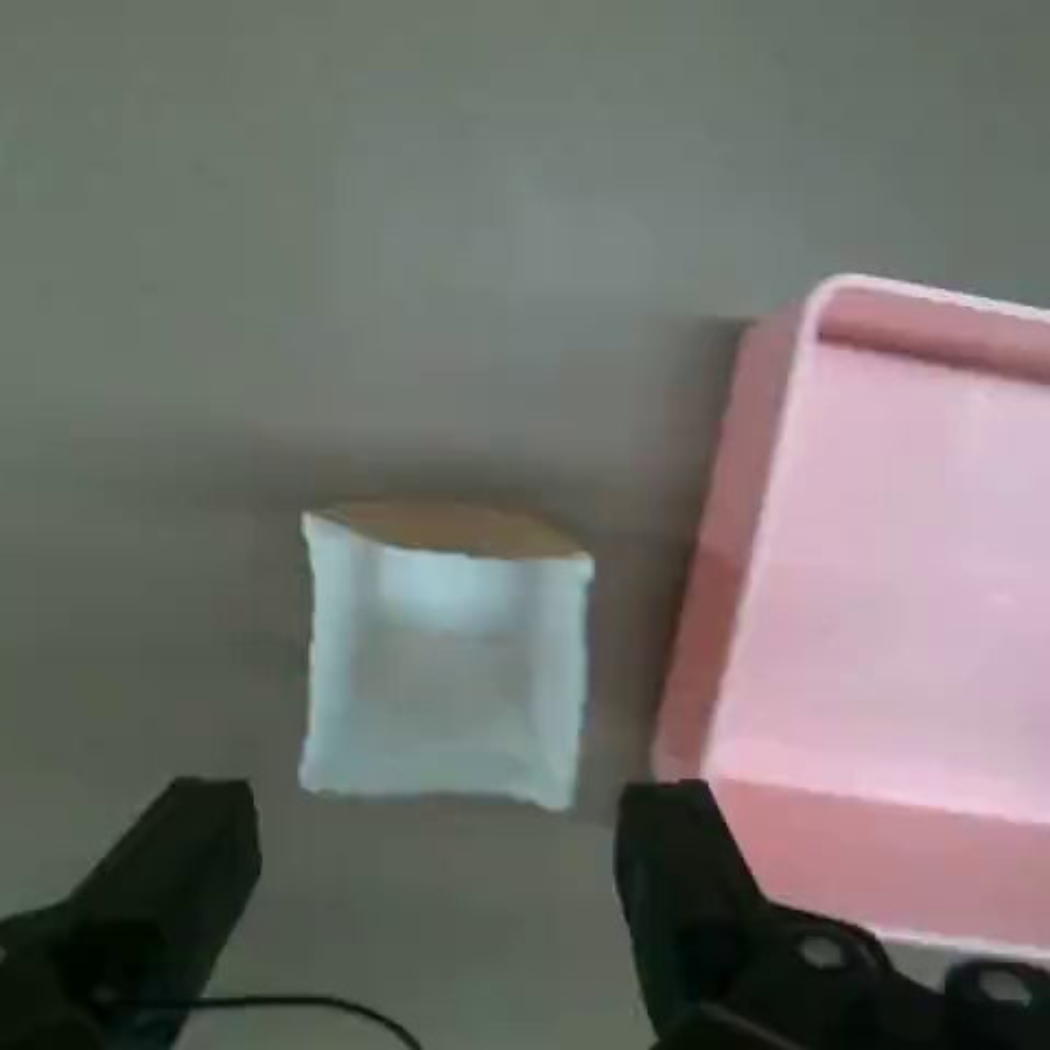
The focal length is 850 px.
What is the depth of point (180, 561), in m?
0.395
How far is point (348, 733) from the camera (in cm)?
26.9
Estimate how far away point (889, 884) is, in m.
0.354
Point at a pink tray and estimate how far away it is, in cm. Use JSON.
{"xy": [974, 615], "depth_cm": 40.6}
